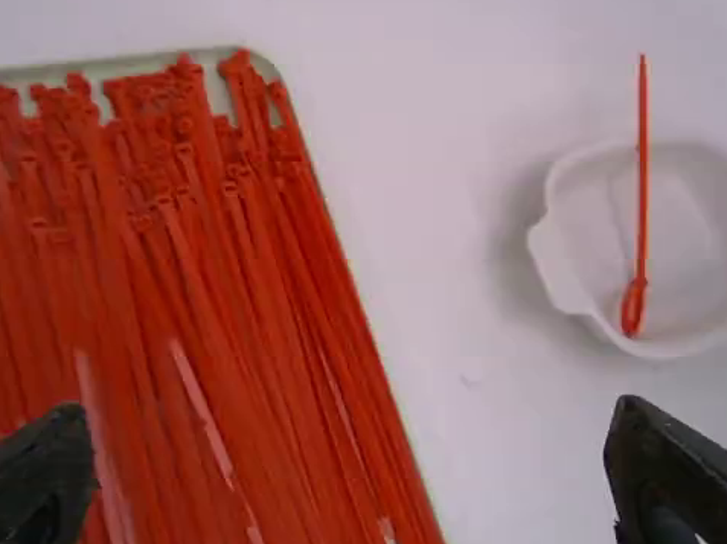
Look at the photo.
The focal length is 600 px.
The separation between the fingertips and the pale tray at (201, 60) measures 12.7 inches.
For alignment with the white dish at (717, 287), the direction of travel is right.
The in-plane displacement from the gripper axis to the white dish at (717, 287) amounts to 10.6 inches to the right and 6.5 inches down.
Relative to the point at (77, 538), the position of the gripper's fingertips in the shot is higher.
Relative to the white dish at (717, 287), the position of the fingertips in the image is lower.
